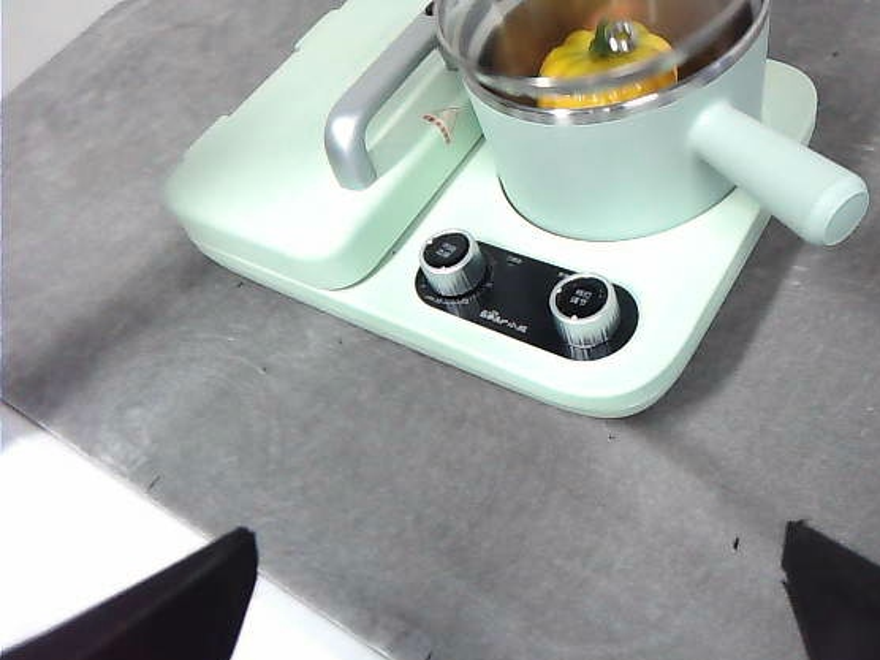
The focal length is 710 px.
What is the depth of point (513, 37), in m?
0.404
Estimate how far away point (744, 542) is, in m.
0.342
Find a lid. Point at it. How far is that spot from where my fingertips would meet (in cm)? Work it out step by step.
Where the fingertips would meet: pixel (524, 548), depth ≈ 12.3 cm
Lid: pixel (630, 43), depth ≈ 38.0 cm
Forward = object depth − fingertip depth = 38.0 − 12.3 = 25.7 cm
Right of the fingertips ≈ 5.8 cm
Down from the fingertips ≈ -20.7 cm
Total distance = √(forward² + right² + down²) = √(25.7² + 5.8² + (-20.7)²) = 33.5 cm
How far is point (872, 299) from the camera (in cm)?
39.3
